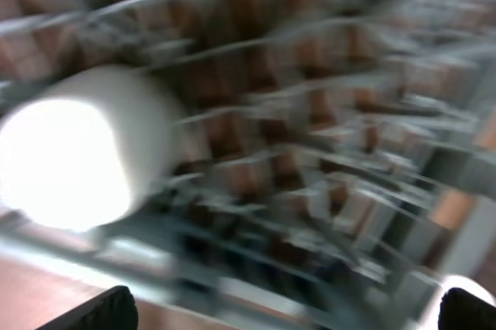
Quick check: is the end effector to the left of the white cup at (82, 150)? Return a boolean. False
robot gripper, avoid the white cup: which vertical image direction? Down.
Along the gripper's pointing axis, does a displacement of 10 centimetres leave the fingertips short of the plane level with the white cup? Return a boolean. False
